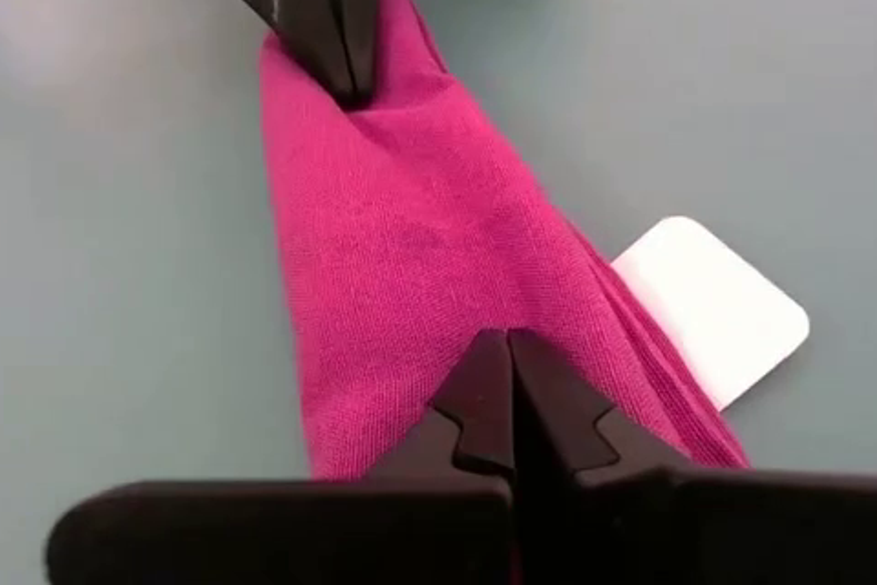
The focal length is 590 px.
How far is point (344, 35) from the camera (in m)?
0.154
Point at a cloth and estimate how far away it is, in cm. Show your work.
Location: (432, 253)
Opposite edges: (302, 401), (558, 213)
Span in pixels = √((558 - 302)² + (401 - 213)²) = 318 px
True span ≈ 6.5 cm
Depth = focal length · true span / span in pixels = 590 · 6.5 / 318 = 12.1 cm
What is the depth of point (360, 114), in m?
0.151
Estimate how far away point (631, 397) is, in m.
0.104
